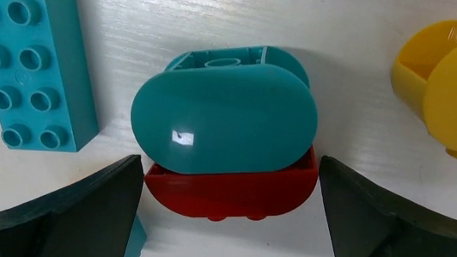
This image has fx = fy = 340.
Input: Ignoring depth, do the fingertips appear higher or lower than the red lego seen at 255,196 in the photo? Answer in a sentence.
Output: In the photo, the fingertips appear higher than the red lego seen at 255,196.
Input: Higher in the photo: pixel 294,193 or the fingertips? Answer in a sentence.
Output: In the photo, the fingertips appear higher than pixel 294,193.
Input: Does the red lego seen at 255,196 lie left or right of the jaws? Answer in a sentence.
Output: Relative to my fingers, the red lego seen at 255,196 is on my right.
